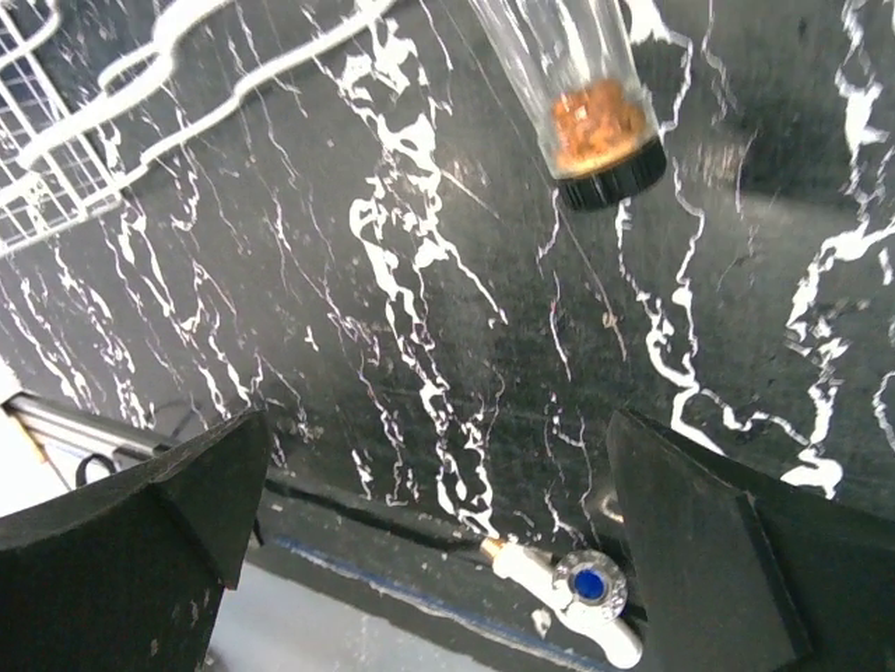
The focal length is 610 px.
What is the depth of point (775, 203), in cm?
19.6
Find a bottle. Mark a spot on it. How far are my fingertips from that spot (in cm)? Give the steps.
Where the fingertips would meet: pixel (438, 420), depth ≈ 14.9 cm
Bottle: pixel (557, 38), depth ≈ 14.4 cm
Ahead = object depth - fingertip depth = 14.4 - 14.9 = -0.5 cm
Right of the fingertips ≈ 2.9 cm
Down from the fingertips ≈ -9.2 cm
Straight-line distance = sqrt(ahead^2 + right^2 + down^2) = sqrt((-0.5)^2 + 2.9^2 + (-9.2)^2) = 9.7 cm
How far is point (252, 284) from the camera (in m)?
0.362
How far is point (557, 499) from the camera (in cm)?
32.6
